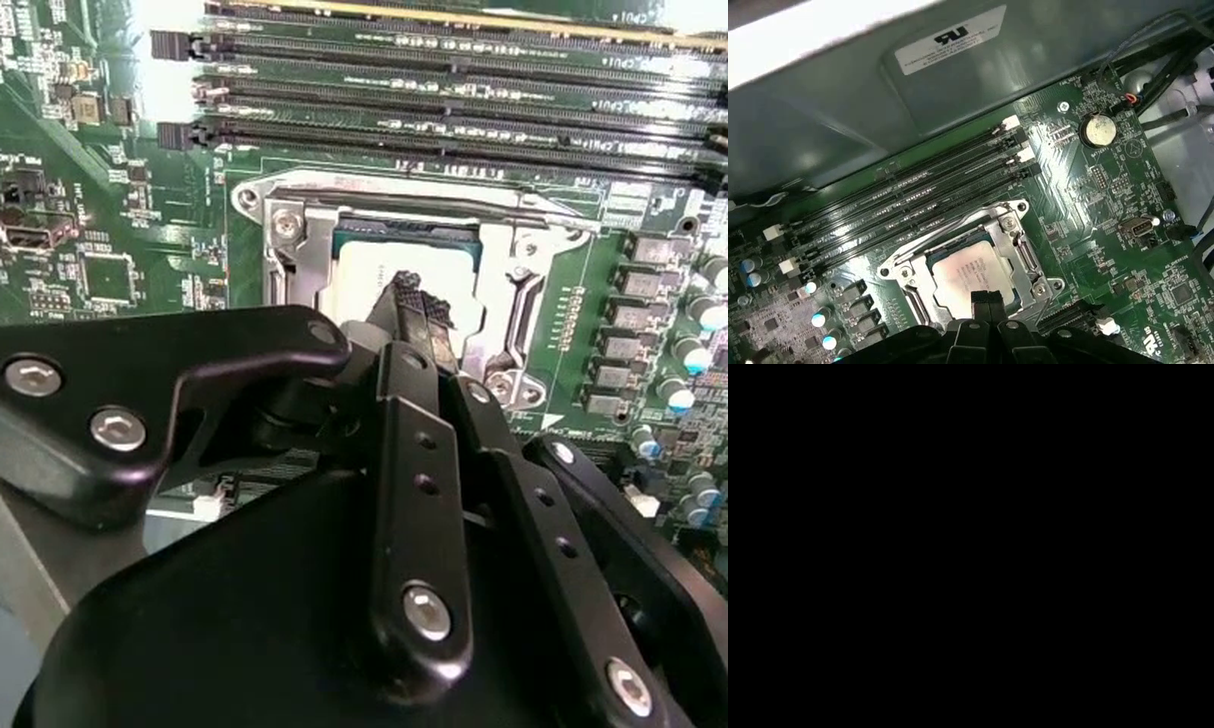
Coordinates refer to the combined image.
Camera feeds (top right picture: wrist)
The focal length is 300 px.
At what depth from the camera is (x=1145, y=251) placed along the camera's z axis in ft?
0.649

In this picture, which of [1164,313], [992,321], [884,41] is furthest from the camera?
[1164,313]

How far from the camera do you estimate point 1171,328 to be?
199mm

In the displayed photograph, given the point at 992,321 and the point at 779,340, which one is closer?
the point at 992,321

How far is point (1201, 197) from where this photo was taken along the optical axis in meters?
0.215

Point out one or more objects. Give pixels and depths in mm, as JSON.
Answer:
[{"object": "cpu", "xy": [965, 276], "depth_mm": 181}, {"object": "coin battery", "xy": [1098, 129], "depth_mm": 190}, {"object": "metal-framed socket", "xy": [1020, 254], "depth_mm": 185}, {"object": "green motherboard", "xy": [1107, 197], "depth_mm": 196}]

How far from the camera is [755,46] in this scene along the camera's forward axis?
0.124 feet

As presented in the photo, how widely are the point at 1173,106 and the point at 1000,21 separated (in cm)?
19.8

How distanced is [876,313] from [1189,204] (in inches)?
8.91

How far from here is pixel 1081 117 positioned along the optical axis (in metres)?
0.195

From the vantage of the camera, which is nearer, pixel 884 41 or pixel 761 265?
pixel 884 41

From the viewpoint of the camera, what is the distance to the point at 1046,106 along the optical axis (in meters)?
0.193

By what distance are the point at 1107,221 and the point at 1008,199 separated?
6.8 centimetres

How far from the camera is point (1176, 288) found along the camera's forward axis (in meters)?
0.199

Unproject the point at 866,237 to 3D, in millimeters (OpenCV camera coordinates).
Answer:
(-63, 32, 184)

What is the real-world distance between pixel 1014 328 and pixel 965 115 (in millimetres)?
114

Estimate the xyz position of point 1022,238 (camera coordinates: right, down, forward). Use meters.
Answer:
(0.033, 0.033, 0.186)

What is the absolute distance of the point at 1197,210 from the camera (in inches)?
8.46
